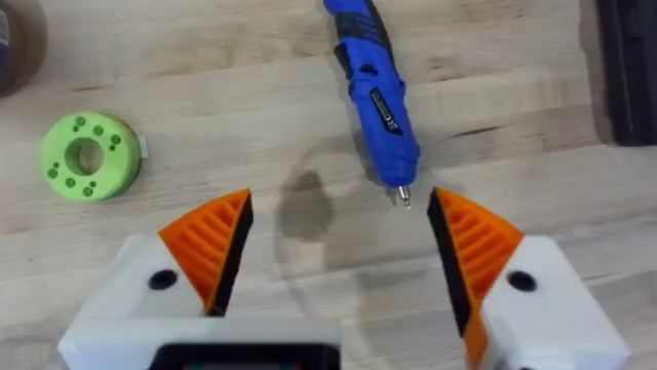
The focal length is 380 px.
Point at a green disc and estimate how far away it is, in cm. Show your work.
Pixel: (85, 130)
Opposite edges: (90, 112), (90, 200)
Span in the image = 200 - 112 = 88 px
Real span ≈ 8.6 cm
Distance = focal length · real span / span in the image = 380 · 8.6 / 88 = 37.1 cm
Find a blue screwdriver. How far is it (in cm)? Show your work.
Pixel: (363, 50)
Opposite edges: (356, 107), (404, 90)
Span in the image = √((404 - 356)² + (107 - 90)²) = 51 px
Real span ≈ 5.0 cm
Distance = focal length · real span / span in the image = 380 · 5.0 / 51 = 37.3 cm
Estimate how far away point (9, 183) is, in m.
0.38
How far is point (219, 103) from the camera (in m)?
0.39
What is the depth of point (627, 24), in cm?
36.4
